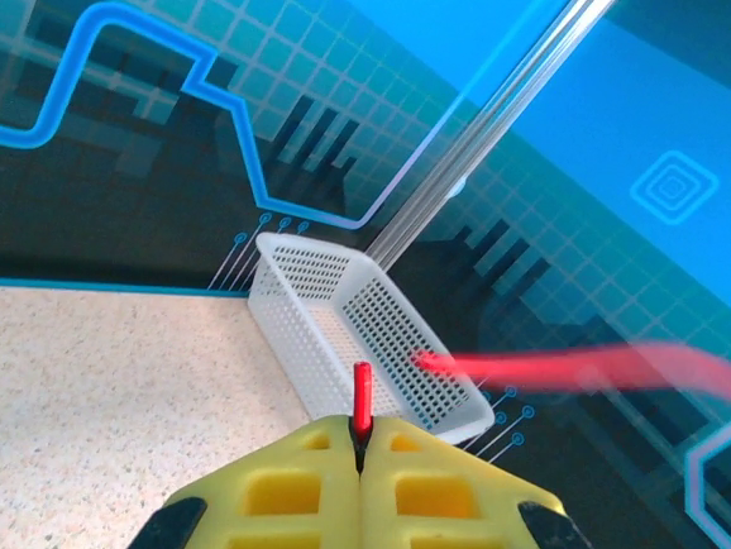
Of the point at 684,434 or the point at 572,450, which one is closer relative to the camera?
the point at 684,434

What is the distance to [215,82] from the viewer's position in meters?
0.48

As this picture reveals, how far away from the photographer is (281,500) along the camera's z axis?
73 mm

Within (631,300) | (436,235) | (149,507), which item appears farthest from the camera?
(436,235)

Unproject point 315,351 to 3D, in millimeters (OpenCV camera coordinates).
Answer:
(-58, 89, 576)

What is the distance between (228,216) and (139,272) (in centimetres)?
12.8

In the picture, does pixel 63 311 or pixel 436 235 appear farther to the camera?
pixel 436 235

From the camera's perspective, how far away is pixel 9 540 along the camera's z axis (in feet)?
1.08

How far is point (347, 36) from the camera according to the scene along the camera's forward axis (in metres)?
0.53

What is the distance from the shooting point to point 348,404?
1.769ft

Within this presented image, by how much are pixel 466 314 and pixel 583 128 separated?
12.50 inches

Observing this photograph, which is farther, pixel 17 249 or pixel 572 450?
pixel 572 450

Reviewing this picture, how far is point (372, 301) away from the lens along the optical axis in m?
0.81

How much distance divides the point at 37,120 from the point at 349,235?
47.3 centimetres

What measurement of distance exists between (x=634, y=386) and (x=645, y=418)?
0.130 ft

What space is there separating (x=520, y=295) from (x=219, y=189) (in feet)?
1.47

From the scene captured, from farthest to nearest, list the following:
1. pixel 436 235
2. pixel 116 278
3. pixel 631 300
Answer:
pixel 436 235 > pixel 631 300 > pixel 116 278

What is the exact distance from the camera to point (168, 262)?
616 mm

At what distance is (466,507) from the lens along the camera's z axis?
0.227 feet

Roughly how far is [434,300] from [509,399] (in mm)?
190

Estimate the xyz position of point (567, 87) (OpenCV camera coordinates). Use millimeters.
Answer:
(290, -269, 706)

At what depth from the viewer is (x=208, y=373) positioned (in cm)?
55.8

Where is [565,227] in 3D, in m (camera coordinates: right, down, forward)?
(0.282, -0.067, 0.696)
